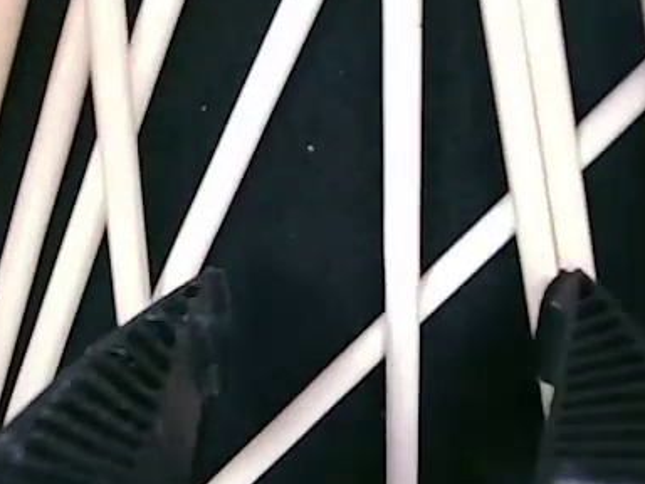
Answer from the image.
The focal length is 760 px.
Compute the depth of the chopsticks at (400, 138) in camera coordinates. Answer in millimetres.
130 mm

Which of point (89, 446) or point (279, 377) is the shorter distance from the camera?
point (89, 446)

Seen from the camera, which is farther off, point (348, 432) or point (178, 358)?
point (348, 432)

